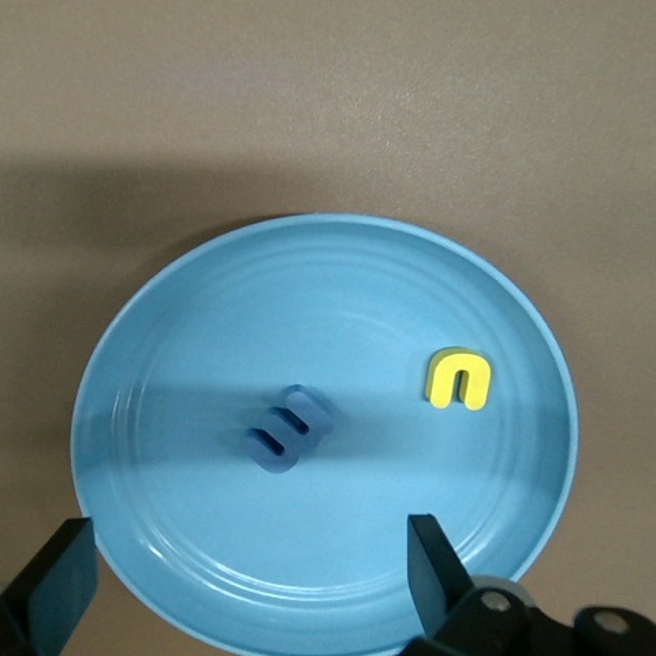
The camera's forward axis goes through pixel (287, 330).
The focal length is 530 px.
Prompt: Suppose the fingertips of the gripper sit at the origin. Along the camera axes, x right, y down, z forward, where is the small yellow-green u-shaped letter, in cm?
Response: (7.8, -4.7, 4.5)

